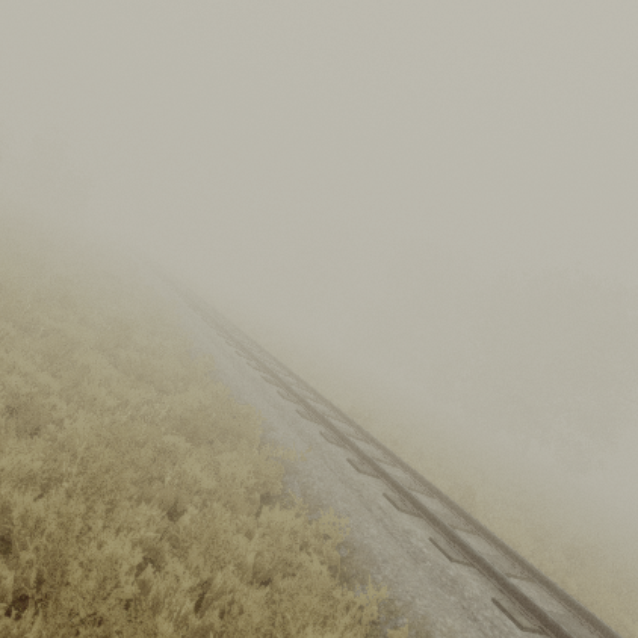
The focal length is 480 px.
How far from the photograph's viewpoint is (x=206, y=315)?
20.9 meters

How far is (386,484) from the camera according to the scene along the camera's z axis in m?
8.87

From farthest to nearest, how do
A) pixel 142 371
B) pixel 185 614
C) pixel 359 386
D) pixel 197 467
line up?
1. pixel 359 386
2. pixel 142 371
3. pixel 197 467
4. pixel 185 614

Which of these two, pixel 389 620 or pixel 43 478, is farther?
pixel 389 620

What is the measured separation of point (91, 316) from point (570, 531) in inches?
660

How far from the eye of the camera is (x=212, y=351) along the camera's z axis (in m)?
14.5

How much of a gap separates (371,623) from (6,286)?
8791mm

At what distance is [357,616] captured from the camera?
4776 mm

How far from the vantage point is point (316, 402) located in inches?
557

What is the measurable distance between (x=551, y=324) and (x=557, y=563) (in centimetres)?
3233

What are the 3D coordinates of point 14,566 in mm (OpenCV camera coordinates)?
(-2363, 1916, 3675)

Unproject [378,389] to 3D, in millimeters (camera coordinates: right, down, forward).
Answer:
(4068, 4869, 33603)

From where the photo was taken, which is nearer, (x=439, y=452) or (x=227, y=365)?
(x=227, y=365)

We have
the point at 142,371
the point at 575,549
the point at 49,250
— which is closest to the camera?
the point at 142,371

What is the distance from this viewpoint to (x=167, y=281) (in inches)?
1153

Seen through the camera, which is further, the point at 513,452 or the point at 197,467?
the point at 513,452
